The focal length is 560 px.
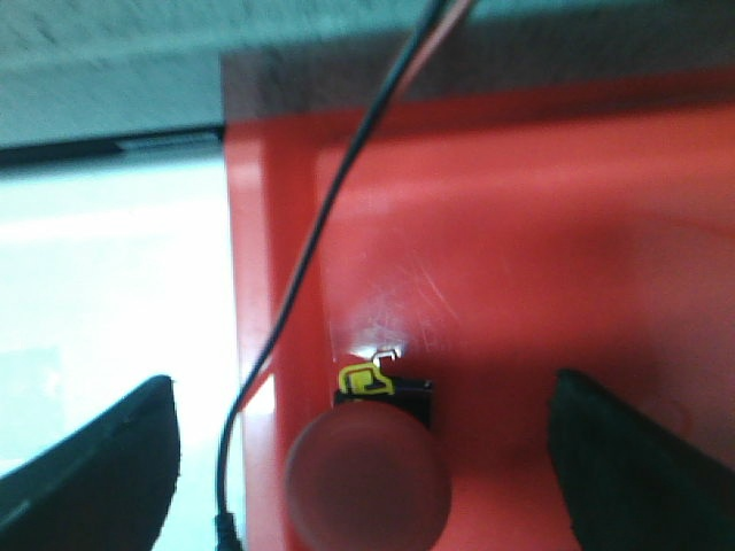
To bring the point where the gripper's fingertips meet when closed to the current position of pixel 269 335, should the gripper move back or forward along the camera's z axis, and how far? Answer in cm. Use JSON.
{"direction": "forward", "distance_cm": 5.9}

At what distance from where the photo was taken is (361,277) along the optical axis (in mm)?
203

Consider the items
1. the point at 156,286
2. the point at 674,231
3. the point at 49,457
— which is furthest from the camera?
the point at 156,286

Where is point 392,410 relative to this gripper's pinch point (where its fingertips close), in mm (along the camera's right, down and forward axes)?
(4, 2, 13)

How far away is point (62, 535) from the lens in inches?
2.86

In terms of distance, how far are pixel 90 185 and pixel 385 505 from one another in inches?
6.74

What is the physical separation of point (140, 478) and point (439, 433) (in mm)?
122

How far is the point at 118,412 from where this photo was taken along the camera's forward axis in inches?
3.75

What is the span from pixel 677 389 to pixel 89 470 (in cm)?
18.4

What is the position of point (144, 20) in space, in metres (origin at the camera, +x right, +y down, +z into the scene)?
(-0.046, -0.051, 0.120)

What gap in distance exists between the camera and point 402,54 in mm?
121

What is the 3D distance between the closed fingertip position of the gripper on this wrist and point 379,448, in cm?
1.4

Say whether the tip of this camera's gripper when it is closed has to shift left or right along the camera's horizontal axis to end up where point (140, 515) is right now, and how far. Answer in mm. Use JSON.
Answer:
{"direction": "left", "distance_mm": 41}

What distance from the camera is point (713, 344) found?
0.19 m

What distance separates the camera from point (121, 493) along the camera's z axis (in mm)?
89

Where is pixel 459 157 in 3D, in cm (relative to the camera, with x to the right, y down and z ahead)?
(3.5, -3.8, 20.5)

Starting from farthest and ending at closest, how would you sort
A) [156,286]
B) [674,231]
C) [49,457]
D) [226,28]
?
[156,286] > [674,231] > [226,28] > [49,457]

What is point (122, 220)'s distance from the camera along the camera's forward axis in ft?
0.72

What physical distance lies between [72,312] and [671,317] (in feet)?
0.72

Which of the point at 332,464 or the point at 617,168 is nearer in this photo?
the point at 332,464

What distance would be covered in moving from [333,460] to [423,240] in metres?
0.10

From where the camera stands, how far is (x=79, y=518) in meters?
0.08

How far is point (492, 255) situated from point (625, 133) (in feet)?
0.21

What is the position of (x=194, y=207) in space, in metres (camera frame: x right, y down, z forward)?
(-0.065, -0.021, 0.218)

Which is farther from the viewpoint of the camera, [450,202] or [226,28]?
[450,202]

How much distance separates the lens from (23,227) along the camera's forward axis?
0.738 feet
